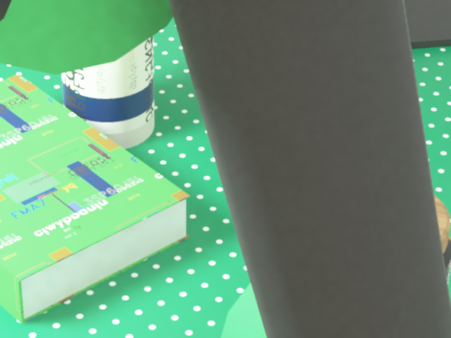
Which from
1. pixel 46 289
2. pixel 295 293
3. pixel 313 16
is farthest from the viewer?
pixel 46 289

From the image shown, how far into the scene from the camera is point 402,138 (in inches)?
20.25

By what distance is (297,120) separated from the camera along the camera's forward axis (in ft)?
1.598

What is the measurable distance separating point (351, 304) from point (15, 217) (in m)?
0.411

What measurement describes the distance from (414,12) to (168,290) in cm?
41.4

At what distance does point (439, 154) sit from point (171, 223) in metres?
0.228

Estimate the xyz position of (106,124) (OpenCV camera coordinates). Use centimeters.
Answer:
(-8.8, -3.2, 103.1)

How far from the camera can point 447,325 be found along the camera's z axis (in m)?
0.598

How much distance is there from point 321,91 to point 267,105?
0.020 metres

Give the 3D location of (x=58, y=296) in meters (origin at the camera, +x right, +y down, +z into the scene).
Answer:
(-0.107, 0.082, 0.900)

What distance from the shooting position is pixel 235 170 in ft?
1.714

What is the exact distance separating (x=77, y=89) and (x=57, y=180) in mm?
96

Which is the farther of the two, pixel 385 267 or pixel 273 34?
pixel 385 267

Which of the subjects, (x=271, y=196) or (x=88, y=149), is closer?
(x=271, y=196)

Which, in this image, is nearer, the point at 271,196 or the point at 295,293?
the point at 271,196

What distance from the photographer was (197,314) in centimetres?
89.7

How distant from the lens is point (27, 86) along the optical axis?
1.049 meters

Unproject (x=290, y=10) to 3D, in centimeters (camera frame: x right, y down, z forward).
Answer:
(2.1, -5.2, 45.7)

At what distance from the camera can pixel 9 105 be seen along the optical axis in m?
1.026

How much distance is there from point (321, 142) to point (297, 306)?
0.295 feet

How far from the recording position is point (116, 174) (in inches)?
37.76

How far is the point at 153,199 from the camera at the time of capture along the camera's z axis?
3.071 ft

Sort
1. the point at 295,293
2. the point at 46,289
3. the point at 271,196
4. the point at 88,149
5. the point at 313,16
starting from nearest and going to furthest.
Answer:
the point at 313,16, the point at 271,196, the point at 295,293, the point at 46,289, the point at 88,149
